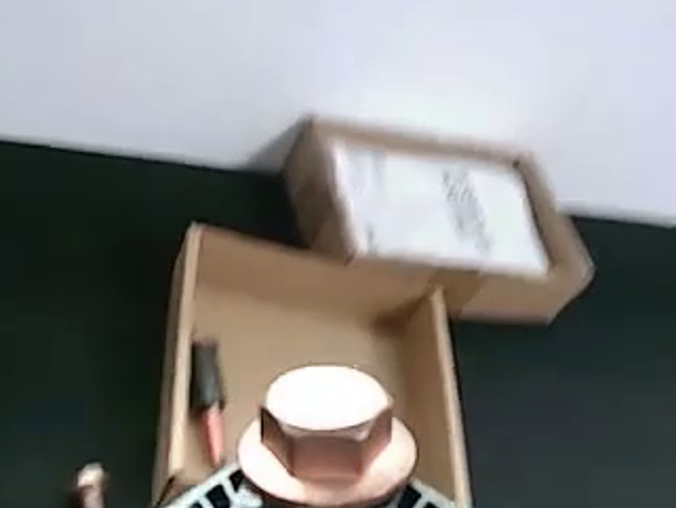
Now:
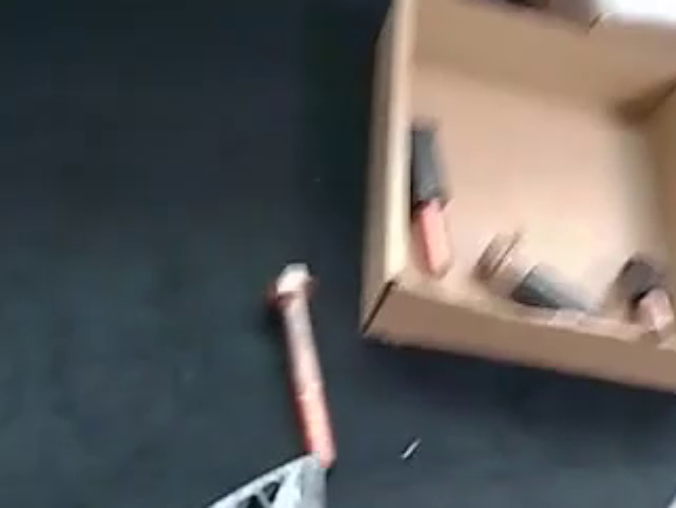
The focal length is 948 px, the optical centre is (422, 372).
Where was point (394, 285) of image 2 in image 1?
[175, 480]
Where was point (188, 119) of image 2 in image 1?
[3, 336]
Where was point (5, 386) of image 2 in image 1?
out of view
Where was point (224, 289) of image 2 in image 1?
[29, 483]
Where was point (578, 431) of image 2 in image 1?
out of view
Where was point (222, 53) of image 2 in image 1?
[36, 279]
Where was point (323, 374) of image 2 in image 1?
out of view
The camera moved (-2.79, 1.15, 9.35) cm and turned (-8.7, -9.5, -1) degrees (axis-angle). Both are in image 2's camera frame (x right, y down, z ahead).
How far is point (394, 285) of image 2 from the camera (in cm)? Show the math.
Same point in image 1: (175, 480)
Lens distortion: small
Corrected for the turn = (175, 480) rotated by (8.7, 9.5, 1) degrees = (338, 331)
Disparity in x = 338 − 394 = -56 px
Pixels from centre = 338 − 422 = -84 px
Depth = (focal length × move right − pixels from centre × move ahead) / disparity = (948 × (-2.79) − (-84) × 9.35) / (-56) = (-2644.92 − (-785.4)) / (-56) = -1859.52 / (-56) = 33.2 cm
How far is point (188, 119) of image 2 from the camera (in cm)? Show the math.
Same point in image 1: (3, 336)
Lens distortion: small
Corrected for the turn = (3, 336) rotated by (8.7, 9.5, 1) degrees = (176, 190)
Disparity in y = 190 − 119 = 71 px
Pixels from centre = 190 − 372 = -182 px
Depth = (focal length × move down − pixels from centre × move ahead) / disparity = (948 × 1.15 − (-182) × 9.35) / 71 = (1090.2 − (-1701.7)) / 71 = 2791.9 / 71 = 39.3 cm
